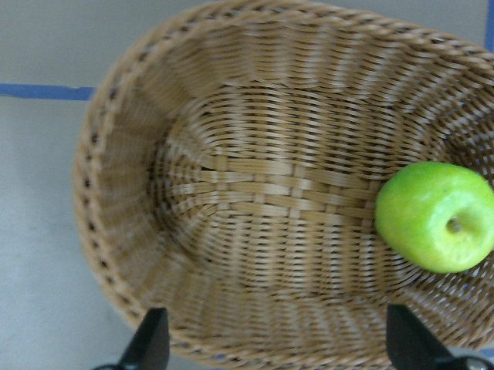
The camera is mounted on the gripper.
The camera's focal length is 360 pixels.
[INFO] fingertip offset to the green apple near (436, 216): right 116 mm, then up 27 mm, then forward 88 mm
